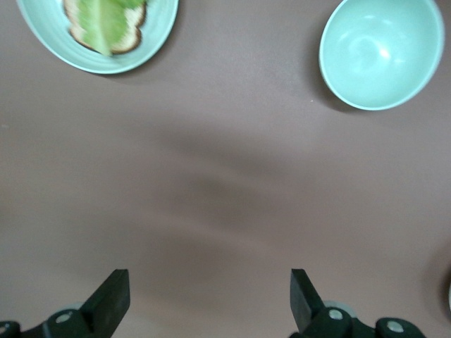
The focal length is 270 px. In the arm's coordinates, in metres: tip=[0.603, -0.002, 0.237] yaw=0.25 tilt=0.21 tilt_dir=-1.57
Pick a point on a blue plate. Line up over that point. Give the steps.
Blue plate: at (46, 17)
Spot straight below the gripper: (228, 166)
Error right in the picture ~ -0.228 m
Error up in the picture ~ 0.202 m
Picture right, in the arm's axes = (cos(yaw), sin(yaw)) = (cos(0.25), sin(0.25)) = (0.969, 0.247)
Picture up, in the arm's axes = (-sin(yaw), cos(yaw)) = (-0.247, 0.969)
Move = error right * picture right + error up * picture up = -0.228 * (0.969, 0.247) + 0.202 * (-0.247, 0.969) = (-0.271, 0.139) m
Target = tip + move = (0.603, -0.002) + (-0.271, 0.139) = (0.332, 0.137) m
Length of the move = sqrt((-0.271)**2 + 0.139**2) = 0.305 m
Lined up before the move (within 0.02 m)? 0.305 >= 0.02, so no
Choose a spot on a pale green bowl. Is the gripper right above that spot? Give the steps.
Pale green bowl: at (381, 47)
Spot straight below the gripper: (228, 166)
Error right in the picture ~ 0.194 m
Error up in the picture ~ 0.155 m
Picture right, in the arm's axes = (cos(yaw), sin(yaw)) = (cos(0.25), sin(0.25)) = (0.969, 0.247)
Picture up, in the arm's axes = (-sin(yaw), cos(yaw)) = (-0.247, 0.969)
Move = error right * picture right + error up * picture up = 0.194 * (0.969, 0.247) + 0.155 * (-0.247, 0.969) = (0.150, 0.198) m
Target = tip + move = (0.603, -0.002) + (0.150, 0.198) = (0.753, 0.196) m
Length of the move = sqrt(0.150**2 + 0.198**2) = 0.248 m
Lined up (within 0.02 m)? 0.248 >= 0.02, so no
